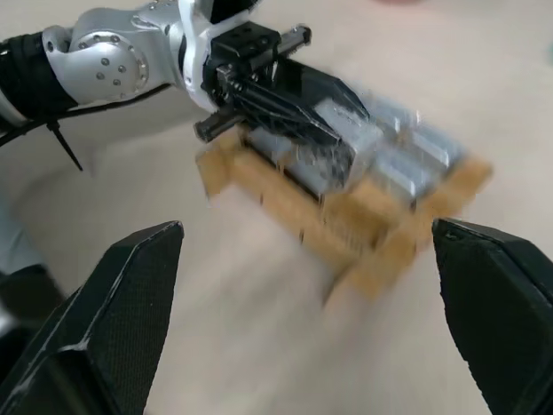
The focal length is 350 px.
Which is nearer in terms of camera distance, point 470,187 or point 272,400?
point 272,400

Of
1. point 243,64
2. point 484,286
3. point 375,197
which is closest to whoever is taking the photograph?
point 484,286

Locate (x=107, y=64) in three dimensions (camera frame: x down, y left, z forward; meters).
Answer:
(-0.104, 0.122, 0.252)

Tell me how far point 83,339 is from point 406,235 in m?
0.220

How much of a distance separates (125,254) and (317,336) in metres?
0.193

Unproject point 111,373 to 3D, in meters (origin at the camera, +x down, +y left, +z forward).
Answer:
(0.029, 0.029, 0.060)

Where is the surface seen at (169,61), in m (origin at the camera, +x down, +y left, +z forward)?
(-0.109, 0.080, 0.260)

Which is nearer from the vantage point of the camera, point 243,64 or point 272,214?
point 243,64

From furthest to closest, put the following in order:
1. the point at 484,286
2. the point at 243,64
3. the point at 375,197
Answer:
the point at 375,197, the point at 243,64, the point at 484,286

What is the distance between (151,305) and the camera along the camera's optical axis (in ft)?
0.252

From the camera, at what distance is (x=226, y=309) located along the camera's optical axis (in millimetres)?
252

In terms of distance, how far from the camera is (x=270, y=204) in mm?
279

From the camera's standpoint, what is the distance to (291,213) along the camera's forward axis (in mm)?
262

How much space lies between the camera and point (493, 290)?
0.072m

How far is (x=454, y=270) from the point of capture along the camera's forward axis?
8.8 cm

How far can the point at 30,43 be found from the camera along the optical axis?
0.247 meters

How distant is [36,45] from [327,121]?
0.712ft

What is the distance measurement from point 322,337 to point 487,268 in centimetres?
18.1

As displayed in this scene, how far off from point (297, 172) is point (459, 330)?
189mm

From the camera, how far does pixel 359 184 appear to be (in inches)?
10.49

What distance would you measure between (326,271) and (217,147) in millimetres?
131

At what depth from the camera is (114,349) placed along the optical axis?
6.2cm

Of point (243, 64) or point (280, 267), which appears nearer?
point (243, 64)
